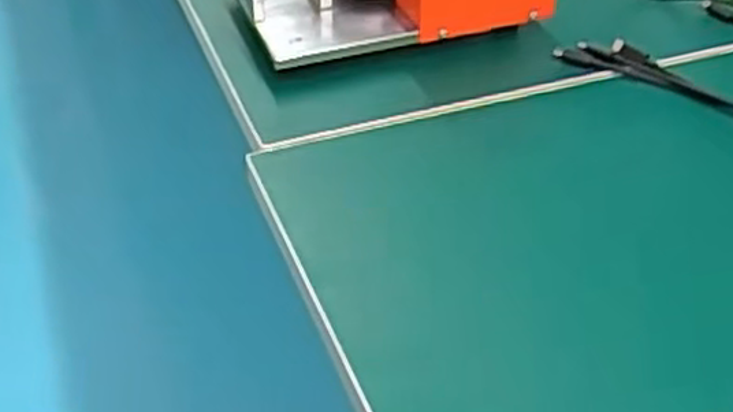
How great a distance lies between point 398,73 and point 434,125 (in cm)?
5.4

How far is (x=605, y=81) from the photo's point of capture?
0.670 metres

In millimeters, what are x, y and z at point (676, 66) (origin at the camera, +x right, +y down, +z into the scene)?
(215, -97, 696)

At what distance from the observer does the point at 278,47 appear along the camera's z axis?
68.8 centimetres

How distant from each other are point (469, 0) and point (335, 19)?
9.8cm

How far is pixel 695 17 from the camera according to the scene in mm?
749

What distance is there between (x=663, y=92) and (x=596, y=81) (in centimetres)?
4.5

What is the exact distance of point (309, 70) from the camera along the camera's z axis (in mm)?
666

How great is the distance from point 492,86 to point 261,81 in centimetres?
15.9

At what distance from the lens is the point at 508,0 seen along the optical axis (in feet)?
2.232

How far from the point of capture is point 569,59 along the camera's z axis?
2.263 feet

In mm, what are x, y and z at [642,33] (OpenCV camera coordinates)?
(208, -131, 754)

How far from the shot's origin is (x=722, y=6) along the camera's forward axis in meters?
0.742

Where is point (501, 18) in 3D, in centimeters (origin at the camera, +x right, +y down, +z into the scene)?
(9.4, -13.2, 69.4)

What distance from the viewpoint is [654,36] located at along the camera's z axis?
75.3 cm

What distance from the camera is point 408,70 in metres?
0.671

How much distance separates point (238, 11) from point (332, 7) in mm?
76
